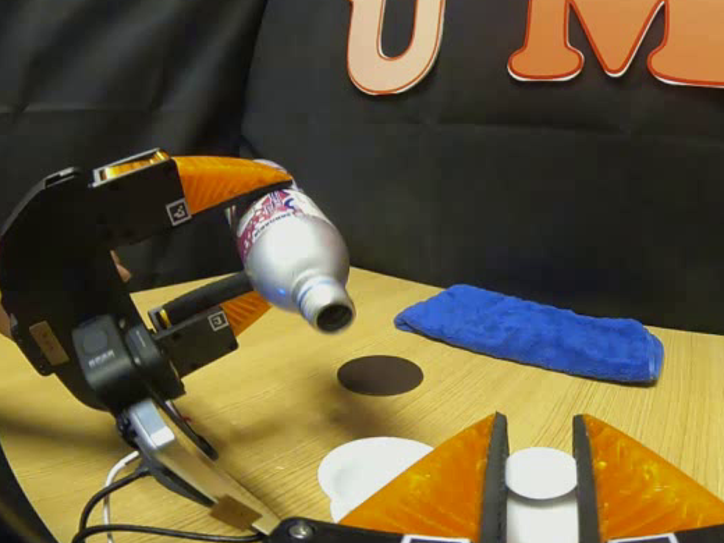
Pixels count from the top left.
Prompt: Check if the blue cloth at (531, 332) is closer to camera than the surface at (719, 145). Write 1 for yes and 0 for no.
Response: 0

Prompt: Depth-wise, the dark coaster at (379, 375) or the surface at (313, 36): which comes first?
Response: dark coaster at (379, 375)

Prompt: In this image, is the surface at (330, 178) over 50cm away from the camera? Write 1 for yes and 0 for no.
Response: 1

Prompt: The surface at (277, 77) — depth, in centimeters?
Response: 103.1

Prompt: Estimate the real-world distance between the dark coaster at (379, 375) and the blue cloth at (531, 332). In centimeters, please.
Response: 20.7

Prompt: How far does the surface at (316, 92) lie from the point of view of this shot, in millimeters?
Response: 936

